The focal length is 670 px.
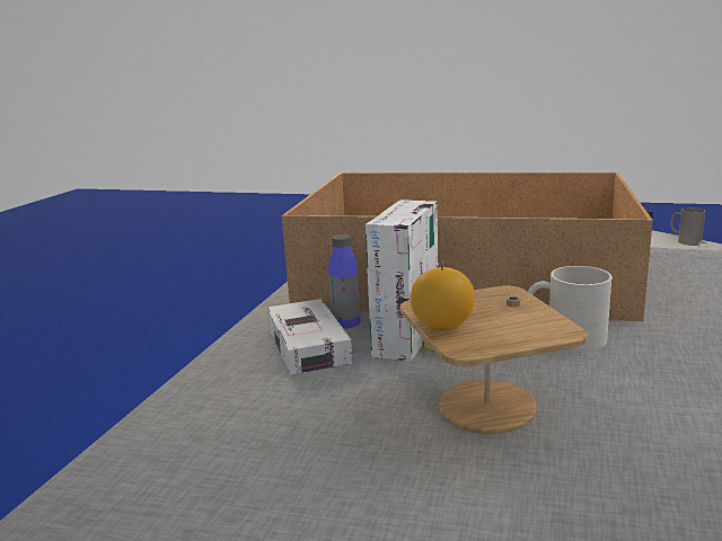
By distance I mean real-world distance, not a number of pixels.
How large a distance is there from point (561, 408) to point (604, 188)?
711 millimetres

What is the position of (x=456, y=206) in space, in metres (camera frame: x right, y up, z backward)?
(0.211, 0.141, -1.480)

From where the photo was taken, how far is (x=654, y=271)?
4.255ft

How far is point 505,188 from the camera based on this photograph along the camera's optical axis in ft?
4.735

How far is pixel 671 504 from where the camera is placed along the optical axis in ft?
2.137

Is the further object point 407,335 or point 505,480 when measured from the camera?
point 407,335

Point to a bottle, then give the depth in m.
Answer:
(344,283), 1.083 m

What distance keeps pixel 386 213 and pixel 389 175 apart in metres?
0.518

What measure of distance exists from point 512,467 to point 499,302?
0.706 feet

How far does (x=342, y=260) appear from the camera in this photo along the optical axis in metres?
1.076

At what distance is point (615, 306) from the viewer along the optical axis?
107.3 centimetres

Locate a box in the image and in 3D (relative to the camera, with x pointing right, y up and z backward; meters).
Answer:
(395,272), at (0.049, -0.002, -0.943)

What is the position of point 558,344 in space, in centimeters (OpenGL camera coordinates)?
(21.7, -8.1, -72.8)

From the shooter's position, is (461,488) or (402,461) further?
(402,461)

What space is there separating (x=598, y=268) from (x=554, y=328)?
0.957 feet

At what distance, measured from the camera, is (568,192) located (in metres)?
1.416

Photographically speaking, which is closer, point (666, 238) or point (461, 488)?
point (461, 488)

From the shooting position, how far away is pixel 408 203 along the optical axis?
41.18 inches

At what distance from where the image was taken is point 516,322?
2.587ft

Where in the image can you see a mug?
[581,300]
